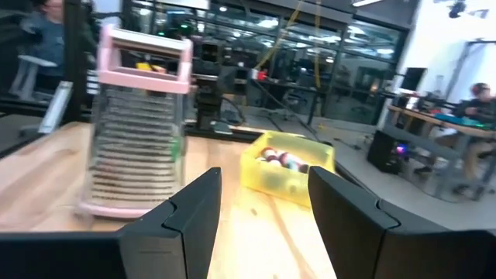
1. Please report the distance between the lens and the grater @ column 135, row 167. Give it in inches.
13.5in
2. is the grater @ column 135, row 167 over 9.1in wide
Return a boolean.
false
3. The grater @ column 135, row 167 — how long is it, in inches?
9.9in
